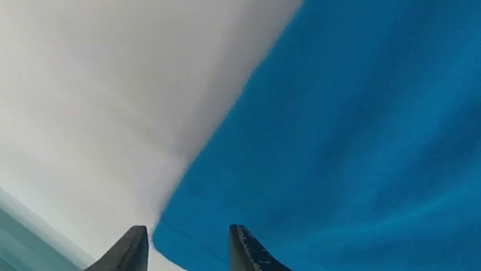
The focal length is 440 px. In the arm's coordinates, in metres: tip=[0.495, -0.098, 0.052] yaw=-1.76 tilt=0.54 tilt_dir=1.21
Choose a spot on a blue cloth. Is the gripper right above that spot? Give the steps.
Blue cloth: at (379, 151)
Where the gripper would land: (237, 165)
Gap right in the image ≈ 0.047 m
Gap up in the image ≈ 0.028 m
Image right, in the arm's axes = (cos(yaw), sin(yaw)) = (cos(-1.76), sin(-1.76)) = (-0.188, -0.982)
Image up, in the arm's axes = (-sin(yaw), cos(yaw)) = (0.982, -0.188)
Move = gap right × image right + gap up × image up = 0.047 × (-0.188, -0.982) + 0.028 × (0.982, -0.188) = (0.019, -0.051) m
Target = tip + move = (0.495, -0.098) + (0.019, -0.051) = (0.514, -0.149) m
Distance to move = √(0.019² + (-0.051)²) = 0.054 m
Lined up (within 0.02 m)? 0.054 ≥ 0.02, so no
